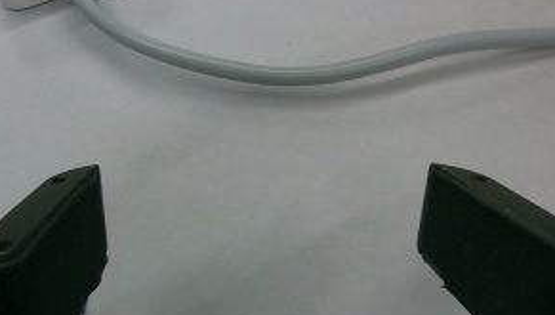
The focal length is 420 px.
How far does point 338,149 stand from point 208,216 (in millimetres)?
53

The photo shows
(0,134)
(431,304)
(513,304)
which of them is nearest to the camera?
(513,304)

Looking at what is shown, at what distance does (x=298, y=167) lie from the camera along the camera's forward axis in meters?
0.149

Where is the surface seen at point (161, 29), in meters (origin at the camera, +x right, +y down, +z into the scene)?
(-0.052, -0.057, 0.180)

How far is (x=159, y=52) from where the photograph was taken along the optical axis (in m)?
0.159

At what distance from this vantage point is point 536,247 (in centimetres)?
7.2

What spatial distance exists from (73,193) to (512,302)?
83 mm

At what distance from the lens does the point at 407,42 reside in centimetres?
18.2

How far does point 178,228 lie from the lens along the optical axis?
136mm

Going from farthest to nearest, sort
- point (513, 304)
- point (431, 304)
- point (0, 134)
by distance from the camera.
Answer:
1. point (0, 134)
2. point (431, 304)
3. point (513, 304)

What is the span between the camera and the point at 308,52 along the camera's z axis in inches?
6.94

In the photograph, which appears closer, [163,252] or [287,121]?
[163,252]

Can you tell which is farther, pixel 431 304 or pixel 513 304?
pixel 431 304

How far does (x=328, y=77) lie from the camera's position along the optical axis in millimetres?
163

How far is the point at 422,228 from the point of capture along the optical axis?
0.098m

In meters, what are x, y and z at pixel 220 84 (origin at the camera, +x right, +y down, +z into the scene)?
(-0.023, -0.029, 0.165)

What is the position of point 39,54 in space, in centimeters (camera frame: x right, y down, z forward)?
(-10.4, -4.5, 17.0)

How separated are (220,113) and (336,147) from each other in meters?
0.046

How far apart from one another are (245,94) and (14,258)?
11.6cm

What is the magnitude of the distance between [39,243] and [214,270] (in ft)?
0.236

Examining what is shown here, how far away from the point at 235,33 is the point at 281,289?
0.110m

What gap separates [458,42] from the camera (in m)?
0.177

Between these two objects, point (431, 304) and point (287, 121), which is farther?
point (287, 121)
